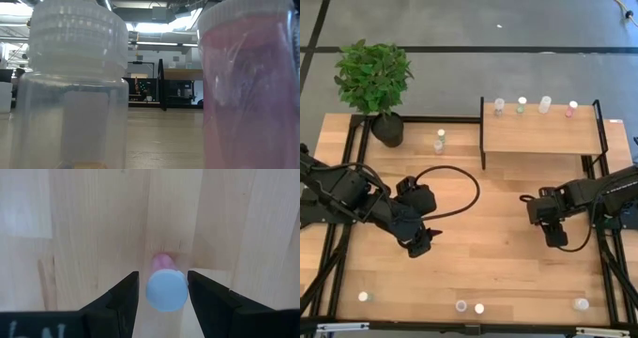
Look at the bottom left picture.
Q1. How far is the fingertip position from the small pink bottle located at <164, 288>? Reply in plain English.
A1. Distance from the fingertips to the small pink bottle located at <164, 288>: 1.4 cm.

